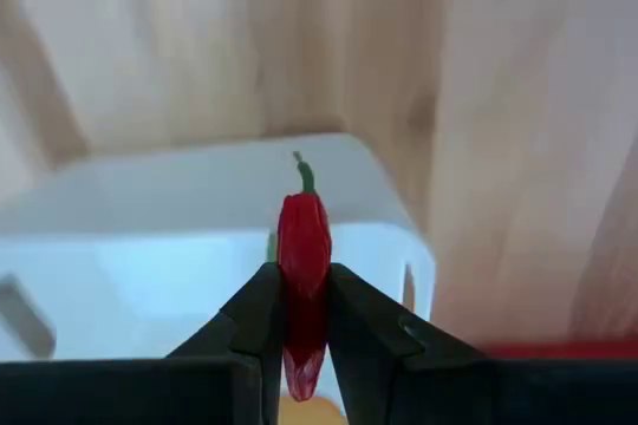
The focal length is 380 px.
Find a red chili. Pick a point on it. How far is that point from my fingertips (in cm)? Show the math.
Where the fingertips would meet: at (303, 283), depth ≈ 11.0 cm
Red chili: at (305, 248), depth ≈ 9.5 cm
Ahead = object depth - fingertip depth = 9.5 - 11.0 = -1.5 cm
Right of the fingertips ≈ -0.1 cm
Down from the fingertips ≈ -1.1 cm
Total distance = √(ahead² + right² + down²) = √((-1.5)² + (-0.1)² + (-1.1)²) = 1.9 cm
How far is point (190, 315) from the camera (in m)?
0.268
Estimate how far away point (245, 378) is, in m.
0.042
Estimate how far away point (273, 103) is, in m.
0.179
